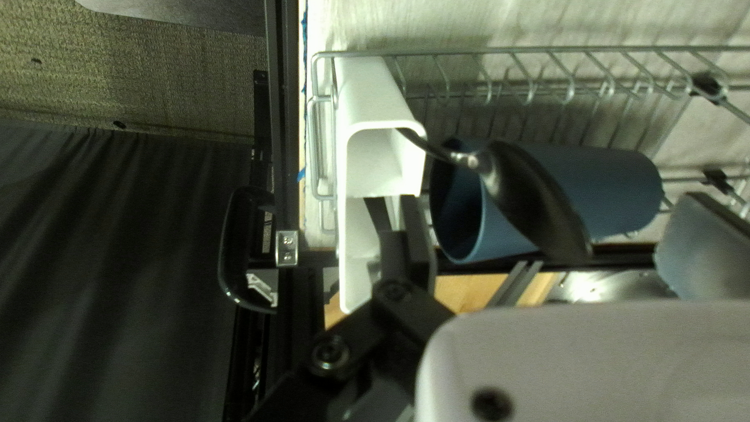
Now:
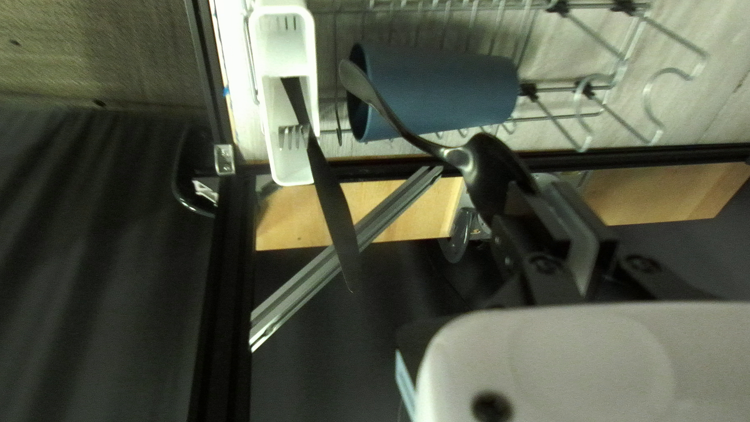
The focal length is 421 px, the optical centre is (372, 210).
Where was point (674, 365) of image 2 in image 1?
on the gripper
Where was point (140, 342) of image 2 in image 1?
[152, 418]
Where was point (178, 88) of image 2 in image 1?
[203, 114]
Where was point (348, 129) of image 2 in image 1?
[430, 216]
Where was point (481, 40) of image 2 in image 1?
[604, 127]
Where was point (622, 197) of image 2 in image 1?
hidden
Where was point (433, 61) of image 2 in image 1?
[571, 166]
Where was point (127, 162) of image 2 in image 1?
[146, 195]
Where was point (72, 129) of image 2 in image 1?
[89, 155]
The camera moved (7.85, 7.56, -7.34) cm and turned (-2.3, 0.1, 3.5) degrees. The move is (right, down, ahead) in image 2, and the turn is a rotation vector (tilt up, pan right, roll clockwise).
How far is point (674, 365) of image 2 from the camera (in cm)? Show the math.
Same point in image 1: it moves with the camera, so can't triangulate
Estimated depth ≈ 7.2 cm
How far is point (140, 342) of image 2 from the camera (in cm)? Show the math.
Same point in image 1: (152, 418)
Lens distortion: small
Without the rotation = (152, 418) rotated by (2.3, -0.1, -3.5) degrees = (168, 410)
Disparity in y = 410 − 342 = 68 px
Pixels from centre = 410 − 210 = 200 px
Depth = (focal length × move down − pixels from centre × move ahead) ÷ disparity = (421 × 7.56 − 200 × (-7.34)) ÷ 68 = (3182.76 − (-1468)) ÷ 68 = 4650.76 ÷ 68 = 68.4 cm
